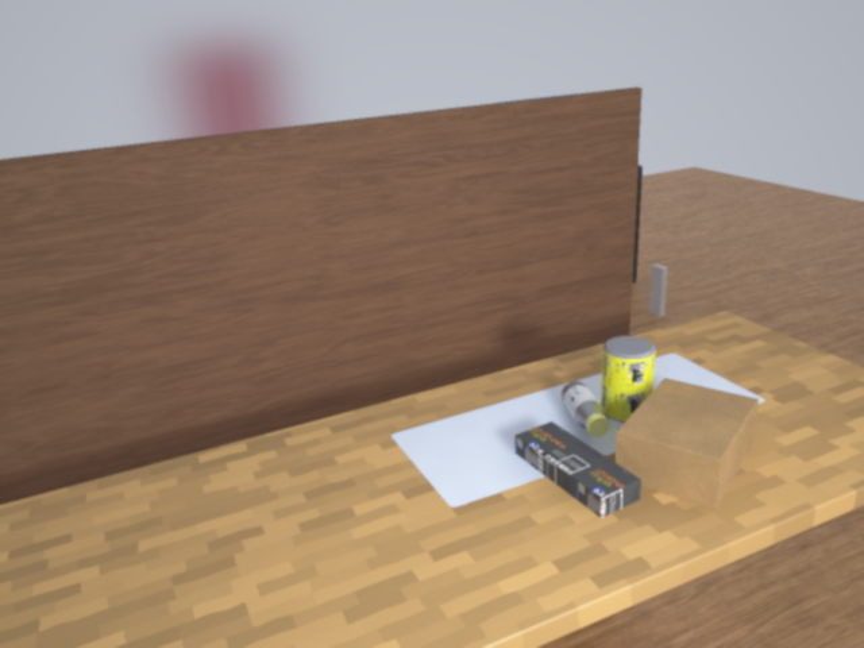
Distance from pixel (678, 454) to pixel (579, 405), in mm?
198 millimetres
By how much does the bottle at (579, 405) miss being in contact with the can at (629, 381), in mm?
10 millimetres
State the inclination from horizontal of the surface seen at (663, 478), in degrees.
90°
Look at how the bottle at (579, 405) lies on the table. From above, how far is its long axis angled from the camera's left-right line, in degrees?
81°
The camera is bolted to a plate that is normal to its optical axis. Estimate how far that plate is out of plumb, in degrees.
23°
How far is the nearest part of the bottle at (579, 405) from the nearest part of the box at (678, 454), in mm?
45 millimetres
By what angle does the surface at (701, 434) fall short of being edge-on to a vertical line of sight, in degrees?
90°
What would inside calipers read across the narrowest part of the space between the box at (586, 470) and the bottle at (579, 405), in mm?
39 millimetres
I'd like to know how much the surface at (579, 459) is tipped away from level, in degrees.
0°
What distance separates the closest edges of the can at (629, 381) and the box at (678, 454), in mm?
18 millimetres
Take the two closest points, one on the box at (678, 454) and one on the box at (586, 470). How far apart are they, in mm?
7 millimetres
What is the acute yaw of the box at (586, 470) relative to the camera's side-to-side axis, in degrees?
60°
